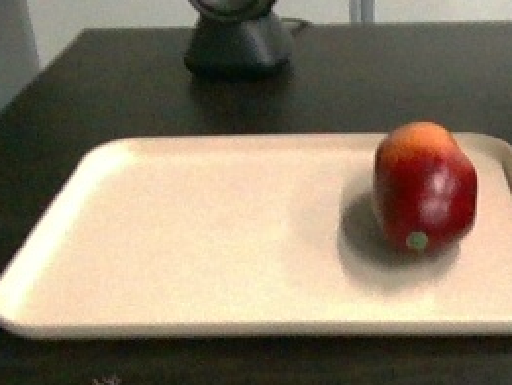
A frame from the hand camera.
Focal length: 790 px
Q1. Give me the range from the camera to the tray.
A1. 480 mm

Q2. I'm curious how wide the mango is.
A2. 58 mm

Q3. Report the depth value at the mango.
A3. 426 mm

